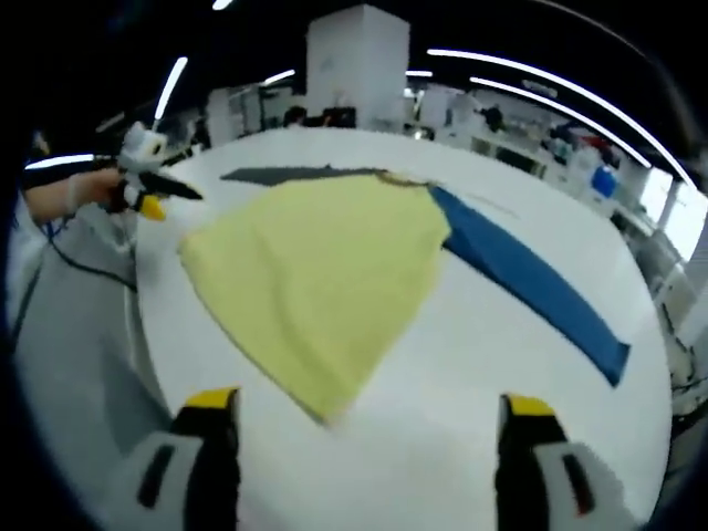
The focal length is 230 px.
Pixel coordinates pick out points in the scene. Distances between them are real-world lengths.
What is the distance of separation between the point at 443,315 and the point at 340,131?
1.30m

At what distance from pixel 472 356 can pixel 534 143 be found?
152.50 inches

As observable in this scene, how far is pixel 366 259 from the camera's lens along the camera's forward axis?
0.837 feet

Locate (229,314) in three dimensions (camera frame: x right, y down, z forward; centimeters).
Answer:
(-13.0, 2.8, 19.5)

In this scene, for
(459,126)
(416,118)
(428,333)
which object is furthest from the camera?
(416,118)

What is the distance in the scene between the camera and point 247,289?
219 millimetres

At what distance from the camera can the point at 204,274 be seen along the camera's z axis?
23.4cm

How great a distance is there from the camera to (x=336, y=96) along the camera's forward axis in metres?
2.15

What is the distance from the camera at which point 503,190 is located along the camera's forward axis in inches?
19.14

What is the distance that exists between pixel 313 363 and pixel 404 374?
2.70 inches

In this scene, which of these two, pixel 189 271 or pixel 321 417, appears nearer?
pixel 321 417

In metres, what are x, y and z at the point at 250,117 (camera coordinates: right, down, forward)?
(-2.752, -4.034, 3.975)

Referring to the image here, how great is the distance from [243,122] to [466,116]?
5018 mm

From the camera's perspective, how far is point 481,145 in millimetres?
2037

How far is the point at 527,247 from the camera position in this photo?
0.29 metres

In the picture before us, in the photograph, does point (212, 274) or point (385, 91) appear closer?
point (212, 274)

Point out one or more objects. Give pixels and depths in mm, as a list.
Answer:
- grey sleeve (277, 174): 495 mm
- blue sleeve (531, 287): 228 mm

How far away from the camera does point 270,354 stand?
0.17 metres
